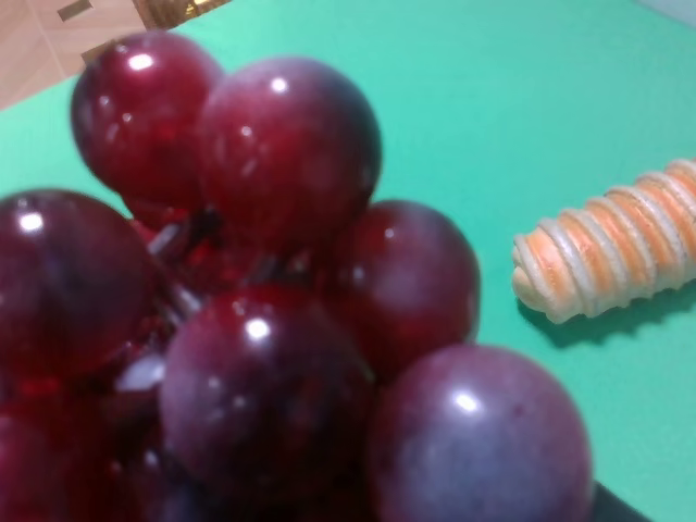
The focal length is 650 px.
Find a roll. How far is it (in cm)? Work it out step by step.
Location: (614, 256)
Edges: (593, 198), (637, 298)
Size in the image = sqrt((637 - 593)^2 + (298 - 198)^2) = 109 px
Physical size: about 5.5 cm
Distance = focal length * physical size / size in the image = 650 * 5.5 / 109 = 32.8 cm
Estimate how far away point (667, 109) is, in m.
0.42
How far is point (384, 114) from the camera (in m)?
0.48
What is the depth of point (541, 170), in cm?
41.5
